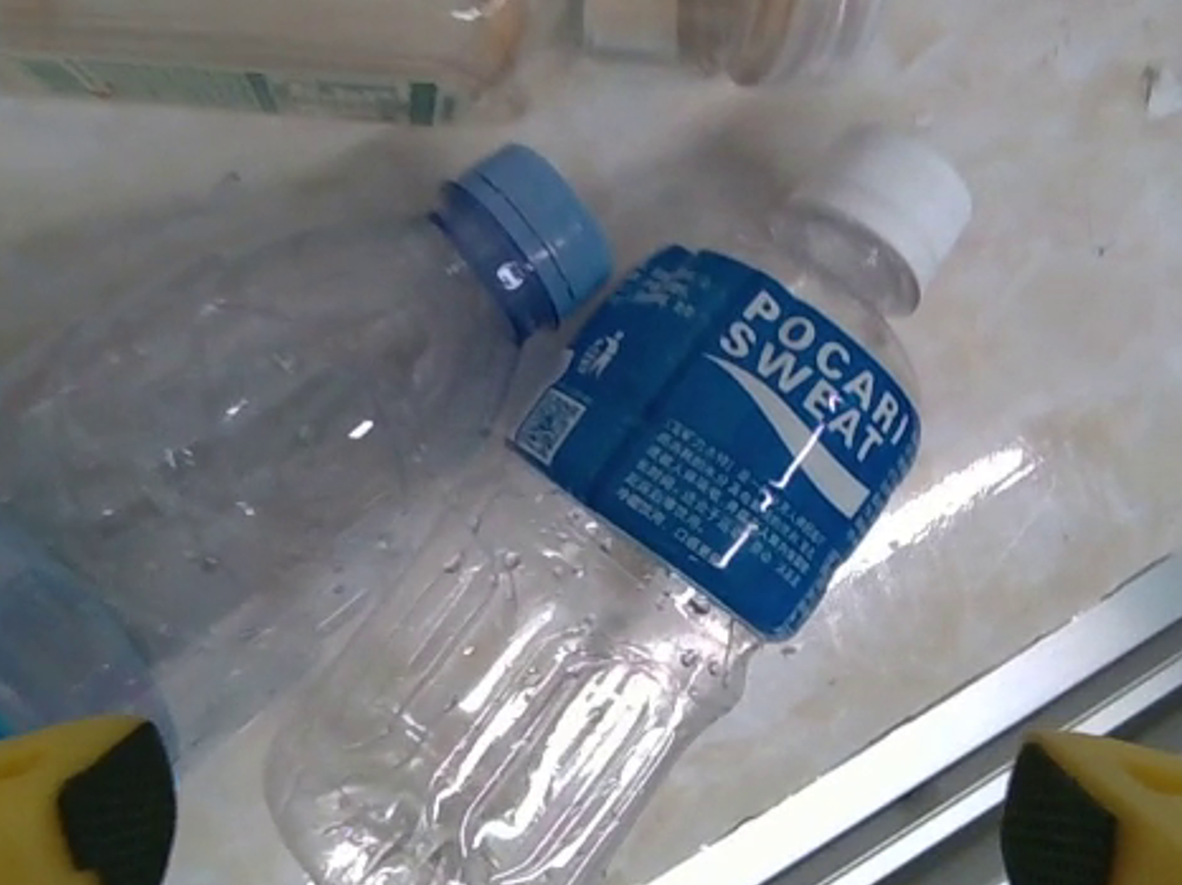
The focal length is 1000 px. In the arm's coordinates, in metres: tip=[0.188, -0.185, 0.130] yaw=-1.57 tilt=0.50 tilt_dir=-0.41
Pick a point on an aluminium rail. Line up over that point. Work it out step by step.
Aluminium rail: at (977, 731)
Going straight down, the gripper lands at: (501, 631)
Error right in the picture ≈ 0.121 m
Error up in the picture ≈ -0.041 m
Picture right, in the arm's axes = (cos(yaw), sin(yaw)) = (cos(-1.57), sin(-1.57)) = (0.001, -1.000)
Picture up, in the arm's axes = (-sin(yaw), cos(yaw)) = (1.000, 0.001)
Move = error right × picture right + error up × picture up = 0.121 × (0.001, -1.000) + (-0.041) × (1.000, 0.001) = (-0.041, -0.121) m
New position = tip + move = (0.188, -0.185) + (-0.041, -0.121) = (0.147, -0.306) m
Length of the move = √((-0.041)² + (-0.121)²) = 0.128 m
Lined up already (within 0.02 m)? 0.128 ≥ 0.02, so no
